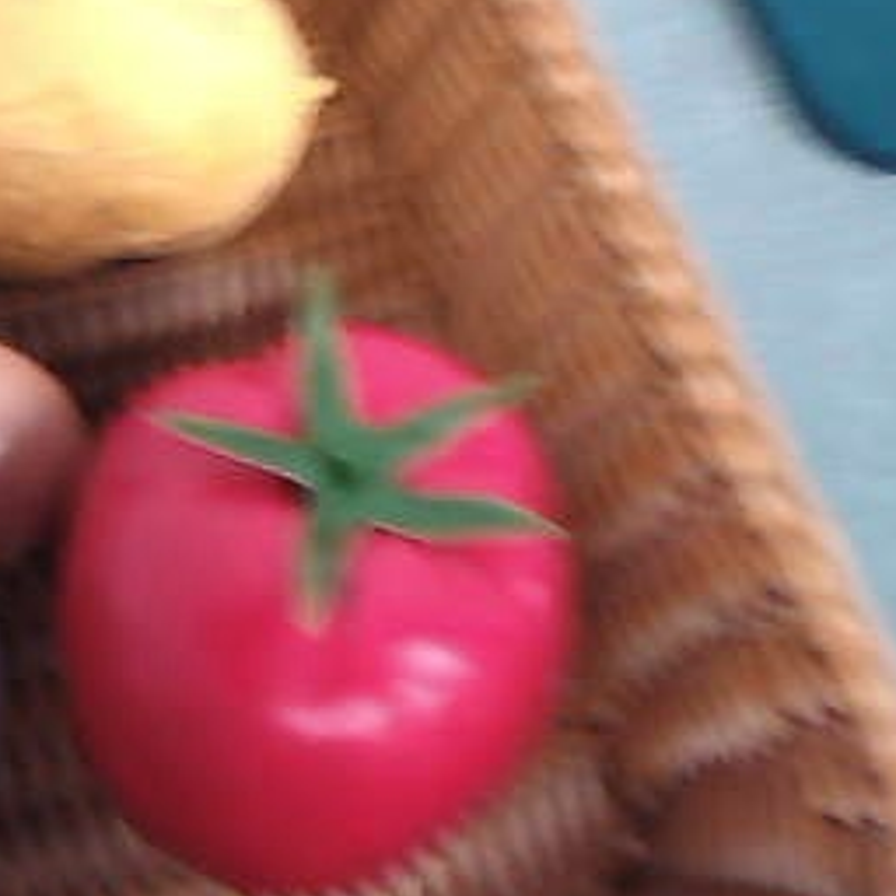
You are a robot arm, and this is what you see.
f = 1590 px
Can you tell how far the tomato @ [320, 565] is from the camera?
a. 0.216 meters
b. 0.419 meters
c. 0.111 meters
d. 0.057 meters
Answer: a
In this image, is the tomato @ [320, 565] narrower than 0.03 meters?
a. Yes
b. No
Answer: b
